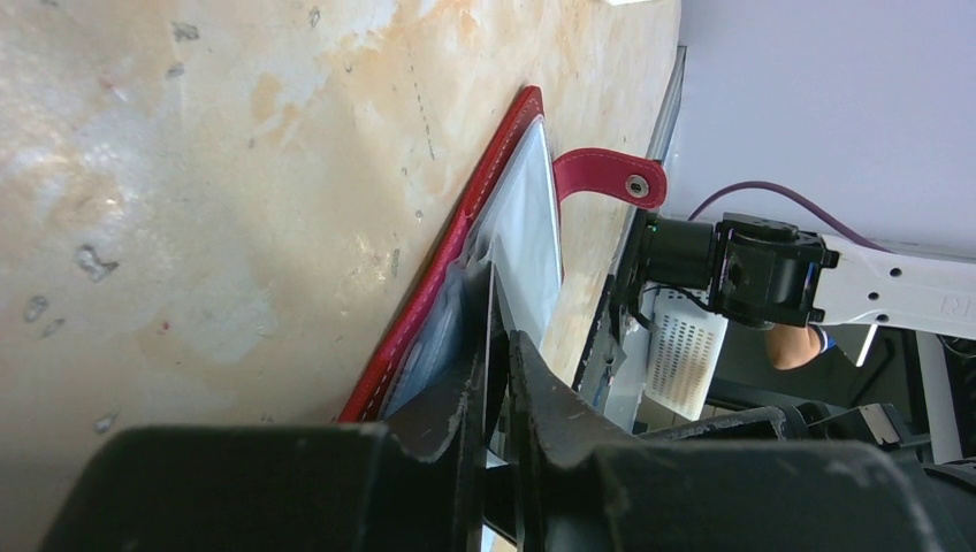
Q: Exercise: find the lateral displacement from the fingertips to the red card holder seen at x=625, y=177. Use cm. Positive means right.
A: +5.0
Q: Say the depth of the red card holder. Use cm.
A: 19.1
